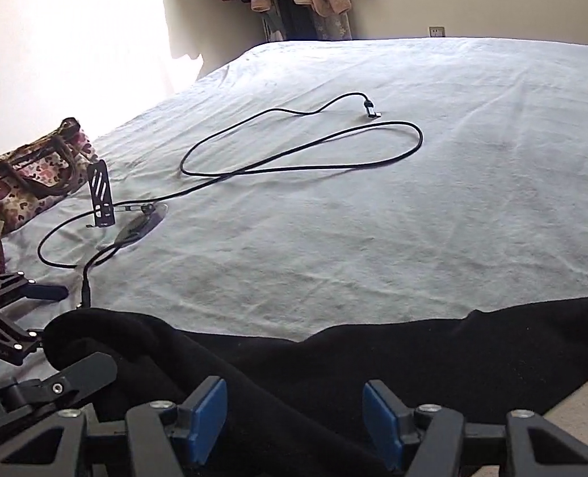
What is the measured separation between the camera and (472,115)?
53.2cm

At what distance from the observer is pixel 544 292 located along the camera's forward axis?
0.252 metres

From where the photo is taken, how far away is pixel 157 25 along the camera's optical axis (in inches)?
69.52

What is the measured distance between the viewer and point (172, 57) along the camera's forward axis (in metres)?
1.875

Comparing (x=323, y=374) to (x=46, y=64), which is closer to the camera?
(x=323, y=374)

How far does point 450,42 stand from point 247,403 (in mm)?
1091

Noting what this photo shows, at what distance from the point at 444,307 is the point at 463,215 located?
0.115 meters

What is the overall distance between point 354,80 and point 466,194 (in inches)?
20.66

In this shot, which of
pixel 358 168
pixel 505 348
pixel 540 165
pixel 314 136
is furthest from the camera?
pixel 314 136

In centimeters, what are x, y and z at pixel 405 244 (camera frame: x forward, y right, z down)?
(33.7, 9.1, 0.4)

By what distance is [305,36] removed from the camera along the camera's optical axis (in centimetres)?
221.0

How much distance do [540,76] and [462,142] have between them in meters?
0.333

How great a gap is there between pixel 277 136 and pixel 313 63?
20.90 inches

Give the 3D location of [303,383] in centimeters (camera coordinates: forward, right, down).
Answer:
(24.0, 0.6, 8.6)

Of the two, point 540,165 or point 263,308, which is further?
point 540,165

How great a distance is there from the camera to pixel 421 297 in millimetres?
284

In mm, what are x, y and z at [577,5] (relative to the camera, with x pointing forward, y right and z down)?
(1457, 1349, -1176)

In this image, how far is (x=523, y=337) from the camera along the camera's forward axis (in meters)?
0.221

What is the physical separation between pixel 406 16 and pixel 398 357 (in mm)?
2245

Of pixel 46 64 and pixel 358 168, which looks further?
pixel 46 64

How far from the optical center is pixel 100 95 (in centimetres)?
159.9

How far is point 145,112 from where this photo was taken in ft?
3.913

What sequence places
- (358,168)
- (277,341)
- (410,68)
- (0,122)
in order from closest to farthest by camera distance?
(277,341) < (358,168) < (410,68) < (0,122)
